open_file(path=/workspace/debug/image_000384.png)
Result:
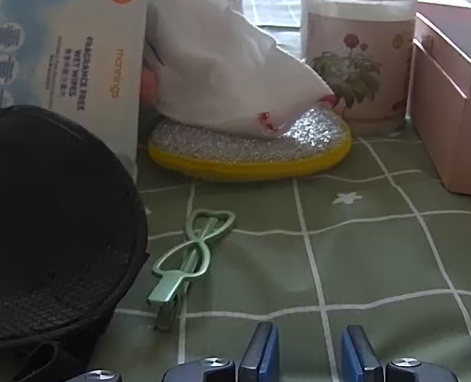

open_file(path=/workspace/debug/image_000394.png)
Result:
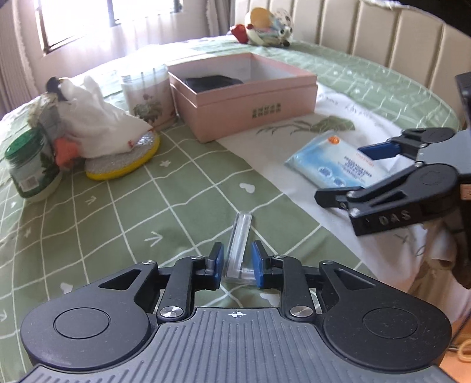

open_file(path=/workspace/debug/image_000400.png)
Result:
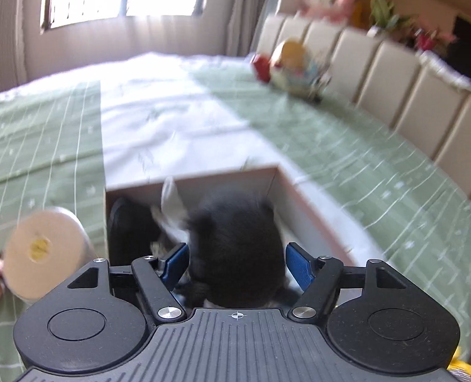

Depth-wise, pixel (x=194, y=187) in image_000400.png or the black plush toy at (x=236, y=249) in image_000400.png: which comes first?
black plush toy at (x=236, y=249) in image_000400.png
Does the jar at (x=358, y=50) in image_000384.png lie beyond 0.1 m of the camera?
Yes.
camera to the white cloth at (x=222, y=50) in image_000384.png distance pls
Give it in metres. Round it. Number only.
0.27
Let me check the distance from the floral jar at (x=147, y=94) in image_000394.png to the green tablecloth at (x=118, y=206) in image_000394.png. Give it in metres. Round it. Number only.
0.16
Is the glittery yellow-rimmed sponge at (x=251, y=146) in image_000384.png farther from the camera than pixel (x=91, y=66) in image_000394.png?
No.
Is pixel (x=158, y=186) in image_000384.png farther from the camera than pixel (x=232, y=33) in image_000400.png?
No.
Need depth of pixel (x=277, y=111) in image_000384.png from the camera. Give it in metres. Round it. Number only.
0.26
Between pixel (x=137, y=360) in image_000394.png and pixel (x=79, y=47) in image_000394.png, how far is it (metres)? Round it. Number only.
2.30
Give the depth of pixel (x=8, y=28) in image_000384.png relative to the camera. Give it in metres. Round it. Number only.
0.24
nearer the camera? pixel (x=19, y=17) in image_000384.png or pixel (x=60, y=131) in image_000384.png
pixel (x=60, y=131) in image_000384.png
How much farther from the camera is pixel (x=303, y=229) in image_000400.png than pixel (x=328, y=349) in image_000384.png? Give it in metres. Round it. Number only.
0.09
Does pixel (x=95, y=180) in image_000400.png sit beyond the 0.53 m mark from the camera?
No.
